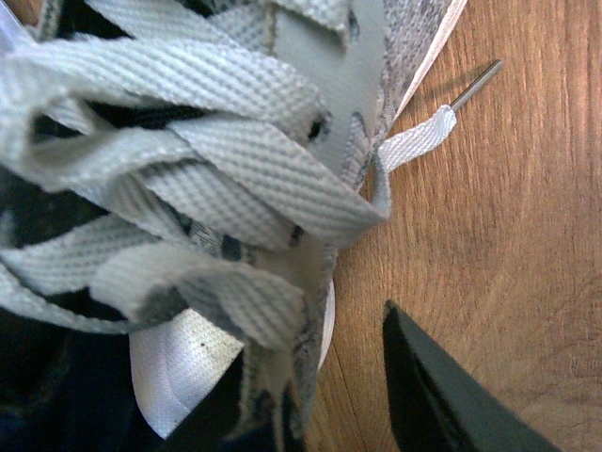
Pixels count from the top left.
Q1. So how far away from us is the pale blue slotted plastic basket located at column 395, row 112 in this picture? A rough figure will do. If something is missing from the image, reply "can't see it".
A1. can't see it

Q2. how about the point at column 580, row 40, is it farther than 4.3 centimetres from the camera
True or false?
A2. True

Q3. Locate the brown wooden floor with one point. If something is missing from the image, reply "can't see it".
A3. column 513, row 217

Q4. How far away from the viewer does the point at column 565, row 167 sit? A rough figure will do.
A4. 12 centimetres

